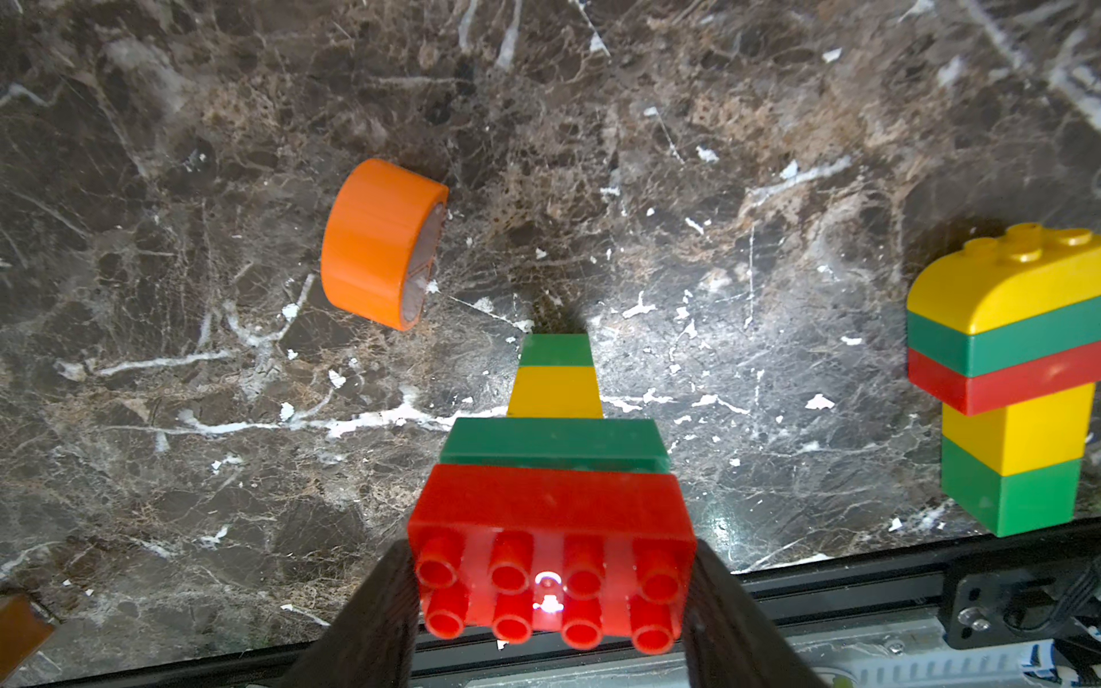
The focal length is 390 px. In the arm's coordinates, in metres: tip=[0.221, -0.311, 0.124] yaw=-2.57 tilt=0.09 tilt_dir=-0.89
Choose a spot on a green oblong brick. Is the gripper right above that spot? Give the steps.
Green oblong brick: at (609, 445)
Spot straight below the gripper: (546, 562)
Gap right in the image ≈ 0.017 m
Gap up in the image ≈ 0.017 m
Image right, in the arm's axes = (cos(yaw), sin(yaw)) = (cos(-2.57), sin(-2.57)) = (-0.841, -0.541)
Image up, in the arm's axes = (-sin(yaw), cos(yaw)) = (0.541, -0.841)
Move = gap right × image right + gap up × image up = 0.017 × (-0.841, -0.541) + 0.017 × (0.541, -0.841) = (-0.005, -0.023) m
New position = tip + move = (0.221, -0.311) + (-0.005, -0.023) = (0.216, -0.334) m
Distance to move = √((-0.005)² + (-0.023)²) = 0.024 m
Lined up (within 0.02 m)? 0.024 ≥ 0.02, so no
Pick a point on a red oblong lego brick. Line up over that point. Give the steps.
Red oblong lego brick: at (625, 512)
Spot straight below the gripper: (546, 562)
Gap right in the image ≈ 0.017 m
Gap up in the image ≈ 0.016 m
Image right, in the arm's axes = (cos(yaw), sin(yaw)) = (cos(-2.57), sin(-2.57)) = (-0.841, -0.541)
Image up, in the arm's axes = (-sin(yaw), cos(yaw)) = (0.541, -0.841)
Move = gap right × image right + gap up × image up = 0.017 × (-0.841, -0.541) + 0.016 × (0.541, -0.841) = (-0.006, -0.023) m
New position = tip + move = (0.221, -0.311) + (-0.006, -0.023) = (0.215, -0.334) m
Distance to move = √((-0.006)² + (-0.023)²) = 0.024 m
Lined up before moving (within 0.02 m)? 0.024 ≥ 0.02, so no
